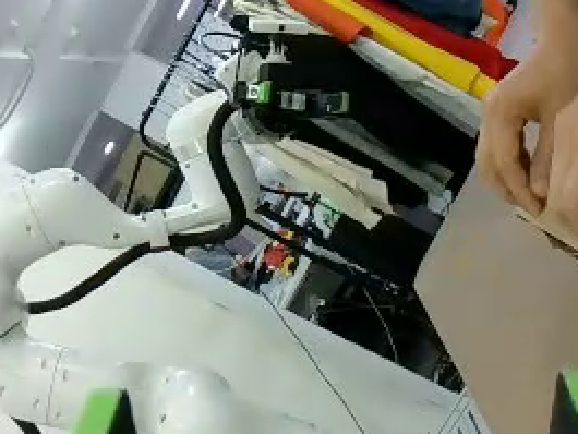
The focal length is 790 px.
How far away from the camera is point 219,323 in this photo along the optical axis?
6.716 ft

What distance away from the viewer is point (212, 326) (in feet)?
6.692

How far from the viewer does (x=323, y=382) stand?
2.093 m

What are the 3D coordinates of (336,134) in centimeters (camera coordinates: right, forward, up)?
(13.2, 217.1, 22.8)

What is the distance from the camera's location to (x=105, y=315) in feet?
6.525

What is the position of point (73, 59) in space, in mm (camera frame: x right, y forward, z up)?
(-1493, 5226, 1063)

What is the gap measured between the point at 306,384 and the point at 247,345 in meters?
0.188

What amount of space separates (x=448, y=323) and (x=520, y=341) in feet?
0.714

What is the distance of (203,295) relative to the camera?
6.683ft

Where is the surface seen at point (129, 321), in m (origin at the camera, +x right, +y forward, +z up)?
(-0.410, 1.997, -0.271)

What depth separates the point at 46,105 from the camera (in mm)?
5186

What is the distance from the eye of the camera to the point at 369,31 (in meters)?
2.024

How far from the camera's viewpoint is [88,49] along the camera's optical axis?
5.424m

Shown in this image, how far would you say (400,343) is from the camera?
142.52 inches
